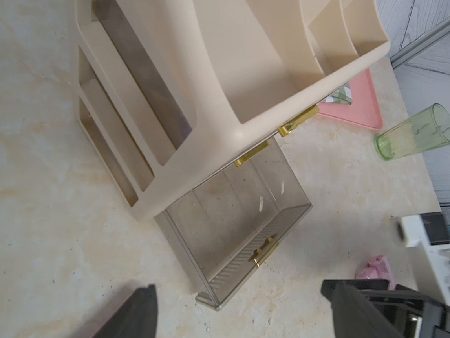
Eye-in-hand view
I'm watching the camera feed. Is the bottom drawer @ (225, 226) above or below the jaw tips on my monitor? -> In the shot, the bottom drawer @ (225, 226) is above the jaw tips.
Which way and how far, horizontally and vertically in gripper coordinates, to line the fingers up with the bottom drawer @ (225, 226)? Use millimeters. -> Move the gripper 18 millimeters to the left and 176 millimeters down.
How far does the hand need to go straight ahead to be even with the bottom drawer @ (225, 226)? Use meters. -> Roughly 0.221 meters.
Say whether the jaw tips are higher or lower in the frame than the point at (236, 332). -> The jaw tips are higher in the frame.
